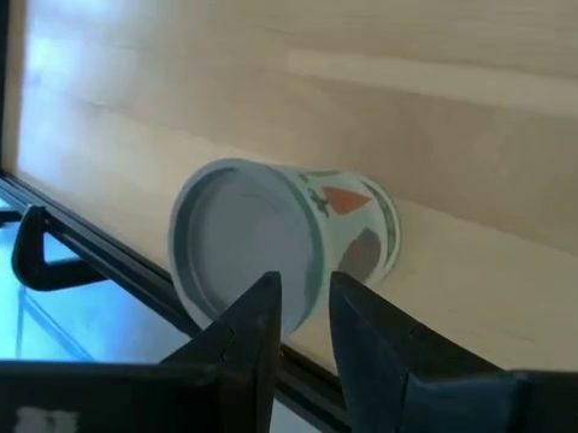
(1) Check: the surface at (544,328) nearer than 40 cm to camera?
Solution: yes
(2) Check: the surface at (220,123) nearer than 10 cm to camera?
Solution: no
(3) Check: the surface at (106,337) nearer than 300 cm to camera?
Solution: yes
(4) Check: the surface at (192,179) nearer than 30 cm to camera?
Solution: yes
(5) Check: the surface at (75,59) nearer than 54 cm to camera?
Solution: yes
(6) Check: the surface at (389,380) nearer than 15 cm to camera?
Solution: yes
